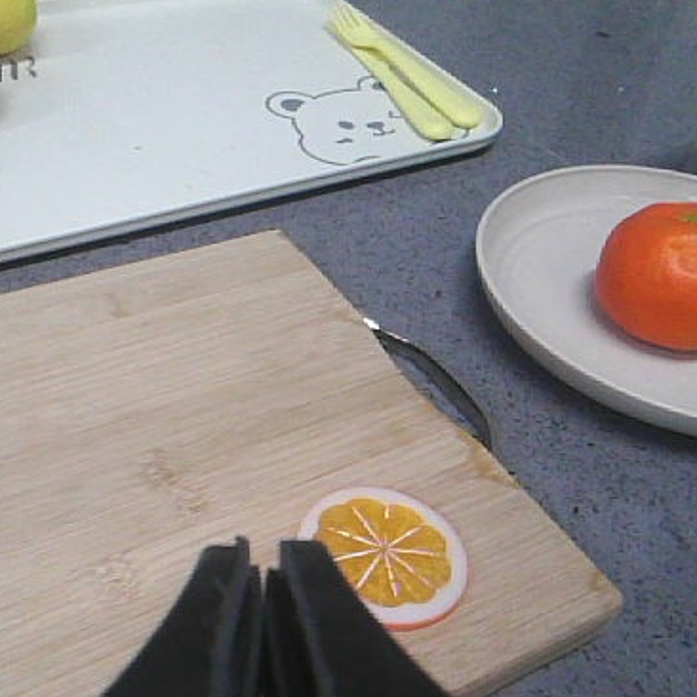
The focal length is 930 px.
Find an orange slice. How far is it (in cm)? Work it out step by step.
Location: (398, 553)
Endpoints: (339, 492), (450, 610)
Size in the image = √((450 − 339)² + (610 − 492)²) = 162 px
Real size ≈ 5.7 cm
Depth = focal length × real size / size in the image = 930 × 5.7 / 162 = 32.7 cm
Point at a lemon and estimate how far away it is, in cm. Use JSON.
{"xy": [8, 12], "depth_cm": 55.3}
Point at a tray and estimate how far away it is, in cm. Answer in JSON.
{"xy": [136, 120], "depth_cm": 55.1}
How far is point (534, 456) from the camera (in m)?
0.38
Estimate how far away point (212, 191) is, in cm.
50.2
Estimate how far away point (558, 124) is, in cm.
60.2
